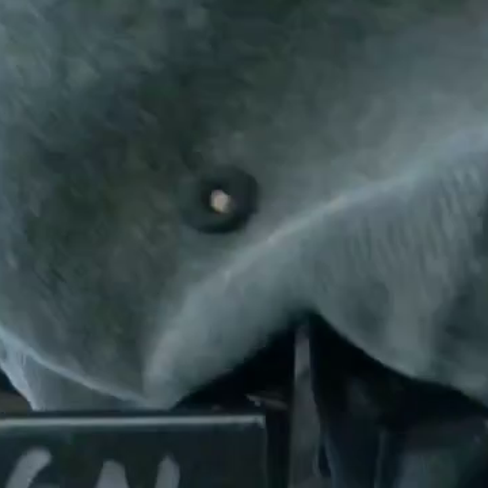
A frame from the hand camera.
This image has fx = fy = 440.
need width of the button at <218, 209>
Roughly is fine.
14 millimeters

